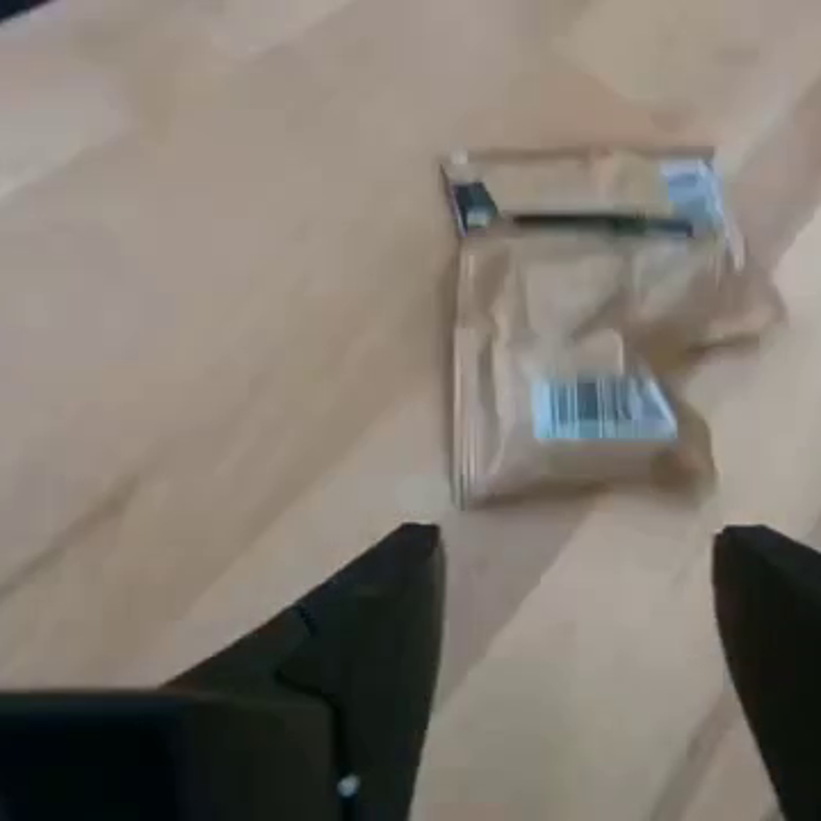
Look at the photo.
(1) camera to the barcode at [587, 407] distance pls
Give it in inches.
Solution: 5.9 in.
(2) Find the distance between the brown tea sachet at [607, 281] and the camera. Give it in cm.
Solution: 17.3 cm.
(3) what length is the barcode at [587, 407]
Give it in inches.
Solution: 1.1 in.
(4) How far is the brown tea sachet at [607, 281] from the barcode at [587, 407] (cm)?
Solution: 3.8 cm.
